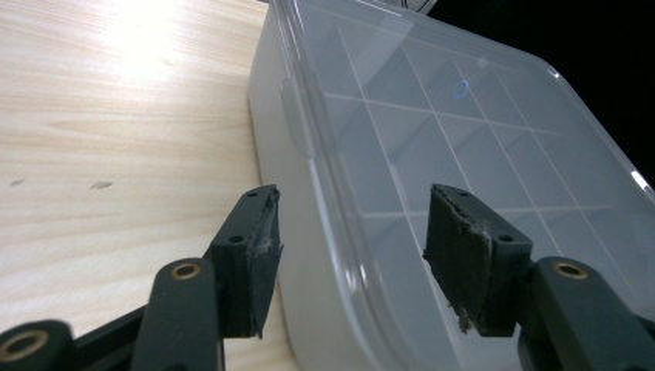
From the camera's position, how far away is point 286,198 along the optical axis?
0.176m

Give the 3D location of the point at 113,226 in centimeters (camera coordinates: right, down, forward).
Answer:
(-10.5, 2.1, 16.4)

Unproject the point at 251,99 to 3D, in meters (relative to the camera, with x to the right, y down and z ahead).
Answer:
(-0.052, -0.059, 0.231)

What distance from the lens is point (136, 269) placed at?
6.29 inches

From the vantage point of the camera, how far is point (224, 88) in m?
0.244

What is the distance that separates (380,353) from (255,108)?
0.168m

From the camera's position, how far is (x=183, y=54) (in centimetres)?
24.1

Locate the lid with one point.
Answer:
[465, 147]

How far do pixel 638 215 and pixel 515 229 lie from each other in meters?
0.290

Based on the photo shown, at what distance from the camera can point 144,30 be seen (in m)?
0.235

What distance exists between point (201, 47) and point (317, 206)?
19.1cm

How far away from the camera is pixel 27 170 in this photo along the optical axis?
0.159 m

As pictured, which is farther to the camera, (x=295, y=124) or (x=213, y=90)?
(x=213, y=90)

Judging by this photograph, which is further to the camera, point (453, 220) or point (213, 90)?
point (213, 90)

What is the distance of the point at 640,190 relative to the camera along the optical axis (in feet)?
0.927

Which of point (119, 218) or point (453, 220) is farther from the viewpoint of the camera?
point (119, 218)

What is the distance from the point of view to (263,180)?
0.207 metres

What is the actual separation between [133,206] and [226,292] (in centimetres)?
12.9
